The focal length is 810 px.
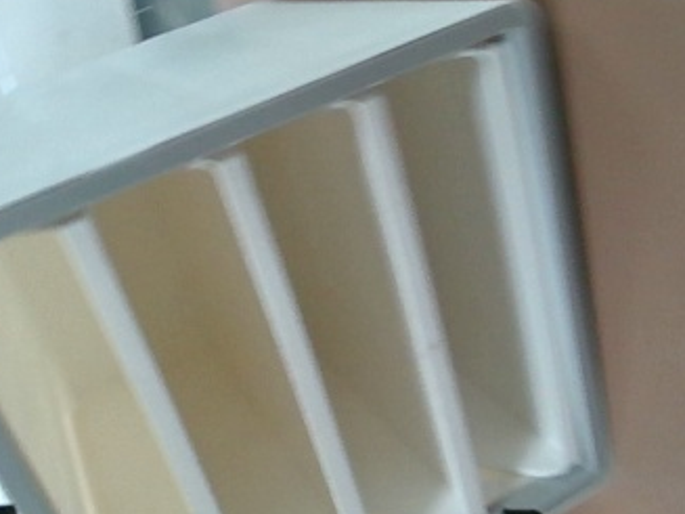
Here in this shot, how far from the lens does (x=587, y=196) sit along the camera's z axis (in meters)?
0.40

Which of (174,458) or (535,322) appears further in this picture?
(535,322)

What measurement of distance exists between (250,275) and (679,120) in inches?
7.38

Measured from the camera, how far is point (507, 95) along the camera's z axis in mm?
379

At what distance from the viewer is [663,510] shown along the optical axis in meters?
0.44

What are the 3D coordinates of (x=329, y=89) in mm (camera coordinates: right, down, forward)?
(-5, -69, 332)

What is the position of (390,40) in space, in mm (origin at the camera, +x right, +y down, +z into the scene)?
(21, -95, 357)

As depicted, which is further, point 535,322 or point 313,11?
point 313,11

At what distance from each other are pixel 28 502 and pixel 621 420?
303 millimetres

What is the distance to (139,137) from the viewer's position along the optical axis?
1.067ft

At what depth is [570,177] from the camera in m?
0.40

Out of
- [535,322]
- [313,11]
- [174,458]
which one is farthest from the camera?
[313,11]

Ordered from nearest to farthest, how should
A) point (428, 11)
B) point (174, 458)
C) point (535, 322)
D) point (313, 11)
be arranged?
1. point (174, 458)
2. point (428, 11)
3. point (535, 322)
4. point (313, 11)

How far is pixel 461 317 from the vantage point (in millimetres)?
489

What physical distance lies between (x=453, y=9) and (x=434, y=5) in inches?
0.88

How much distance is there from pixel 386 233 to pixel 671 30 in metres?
0.15

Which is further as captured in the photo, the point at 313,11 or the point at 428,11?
the point at 313,11

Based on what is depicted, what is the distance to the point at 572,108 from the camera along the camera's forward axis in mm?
380

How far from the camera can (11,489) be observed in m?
0.32

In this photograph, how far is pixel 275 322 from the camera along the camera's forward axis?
1.189 feet

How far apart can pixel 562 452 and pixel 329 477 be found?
15.0 centimetres

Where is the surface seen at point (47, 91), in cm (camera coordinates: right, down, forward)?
(-19.8, -11.1, 53.3)

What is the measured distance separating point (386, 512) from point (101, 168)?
264mm
